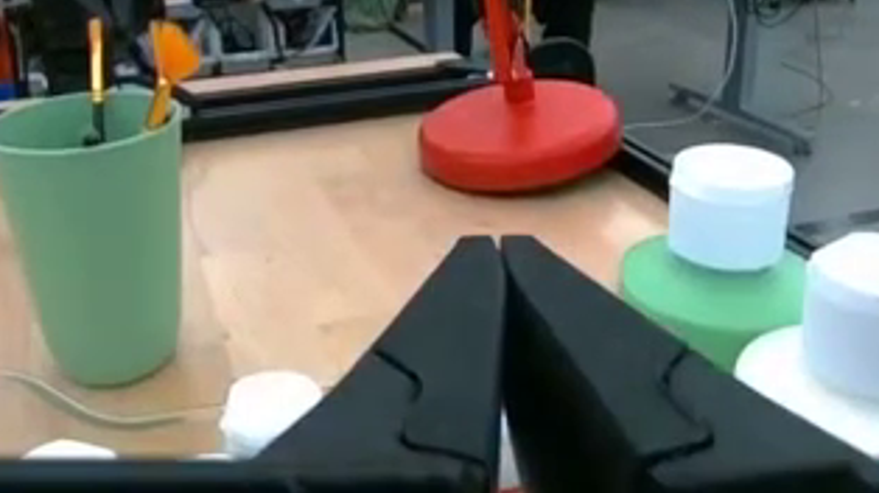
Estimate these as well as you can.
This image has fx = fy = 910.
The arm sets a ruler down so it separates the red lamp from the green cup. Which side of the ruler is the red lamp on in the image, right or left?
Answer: Right.
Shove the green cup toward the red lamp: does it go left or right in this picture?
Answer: Right.
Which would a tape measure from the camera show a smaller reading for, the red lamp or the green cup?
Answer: The green cup.
